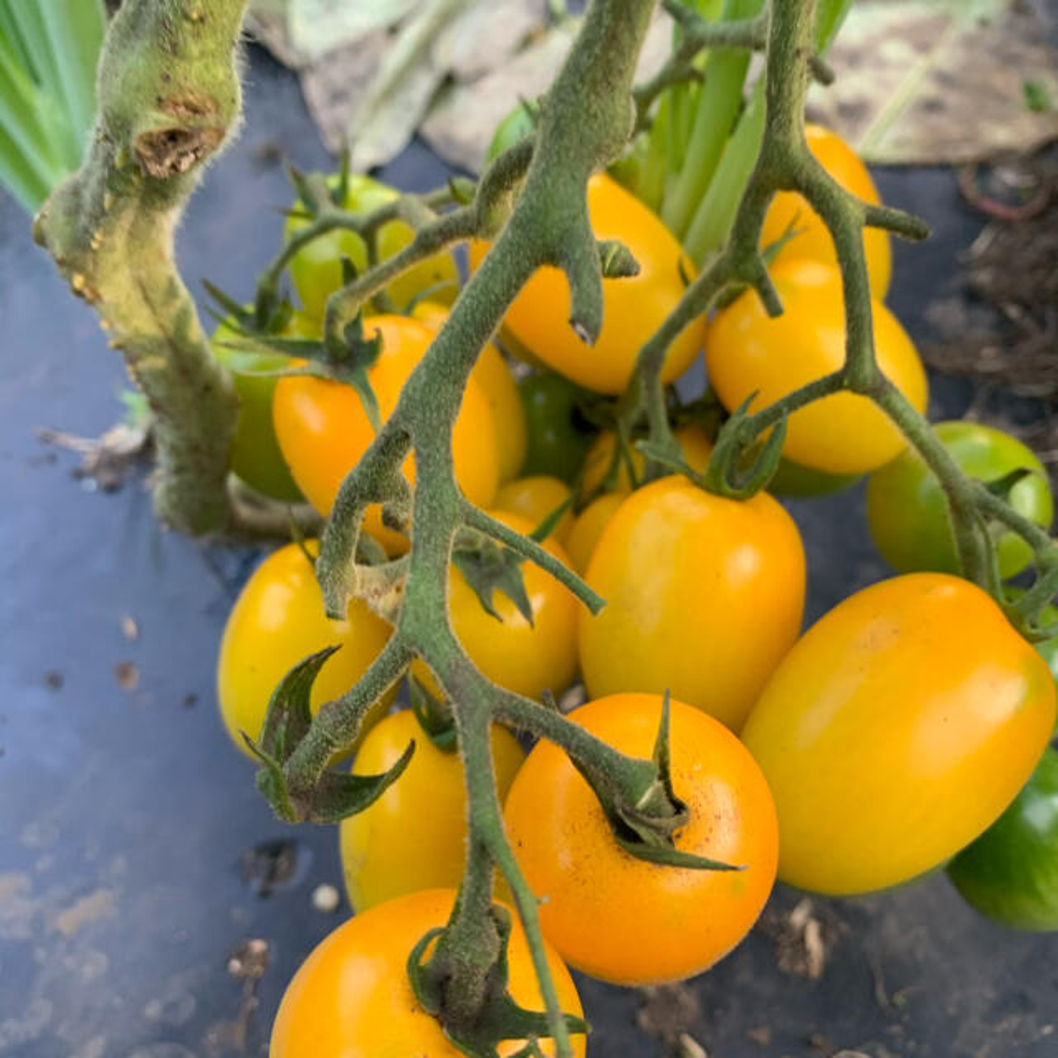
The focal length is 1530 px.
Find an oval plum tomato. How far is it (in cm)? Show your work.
Position in the image: (898, 733)
Edge pixels: (789, 881), (991, 597)
Size in the image = √((991 - 789)² + (881 - 597)²) = 349 px
Physical size ≈ 4.6 cm
Depth = focal length × physical size / size in the image = 1530 × 4.6 / 349 = 20.2 cm
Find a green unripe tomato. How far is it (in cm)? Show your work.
Position in the image: (258, 412)
Edge pixels: (237, 331), (265, 495)
Size in the image = √((265 - 237)² + (495 - 331)²) = 166 px
Physical size ≈ 2.9 cm
Depth = focal length × physical size / size in the image = 1530 × 2.9 / 166 = 26.7 cm
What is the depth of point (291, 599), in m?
0.229
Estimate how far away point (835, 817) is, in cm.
20.1
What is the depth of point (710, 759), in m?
0.184
